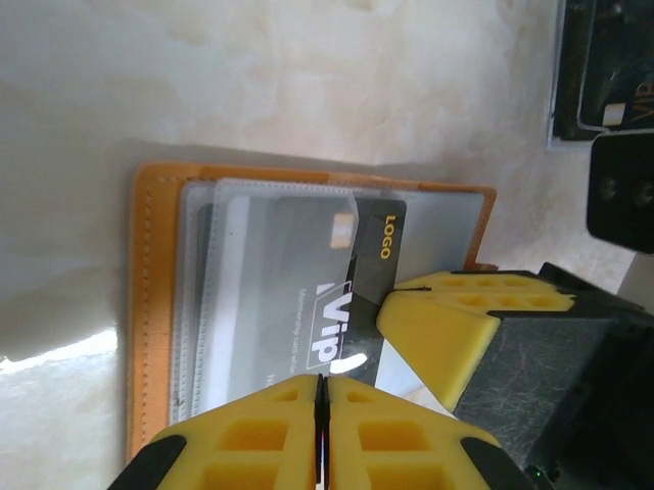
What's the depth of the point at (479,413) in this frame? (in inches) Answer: 5.0in
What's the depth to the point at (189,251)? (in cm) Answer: 10.0cm
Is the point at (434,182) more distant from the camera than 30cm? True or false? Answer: false
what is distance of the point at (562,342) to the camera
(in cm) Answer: 12.0cm
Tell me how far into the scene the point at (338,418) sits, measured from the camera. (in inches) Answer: 2.7in
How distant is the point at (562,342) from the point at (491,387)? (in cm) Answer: 2.5cm
